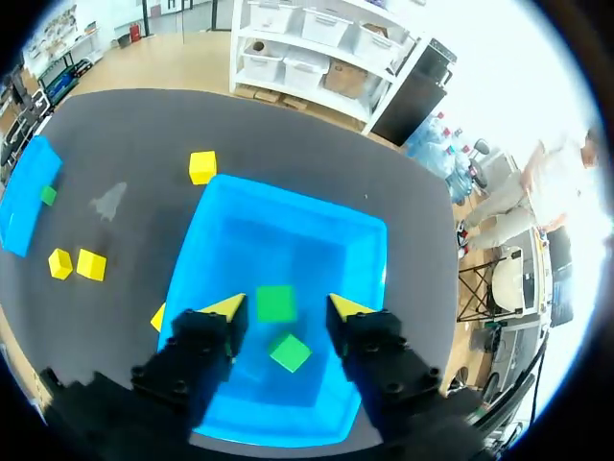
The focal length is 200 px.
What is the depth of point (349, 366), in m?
0.07
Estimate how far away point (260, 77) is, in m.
1.16
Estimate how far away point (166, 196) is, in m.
0.22
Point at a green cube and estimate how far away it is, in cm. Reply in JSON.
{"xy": [277, 302], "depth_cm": 17.2}
